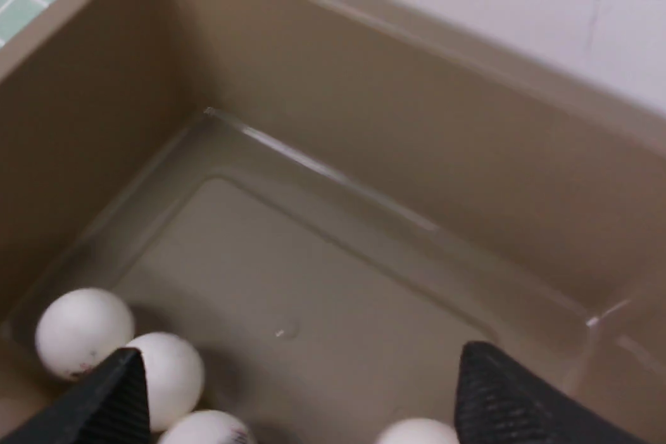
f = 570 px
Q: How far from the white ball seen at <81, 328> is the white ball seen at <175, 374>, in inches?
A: ~1.7 inches.
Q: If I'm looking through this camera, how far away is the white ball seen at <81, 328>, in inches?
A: ~9.2 inches.
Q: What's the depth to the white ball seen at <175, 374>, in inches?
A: ~8.7 inches.
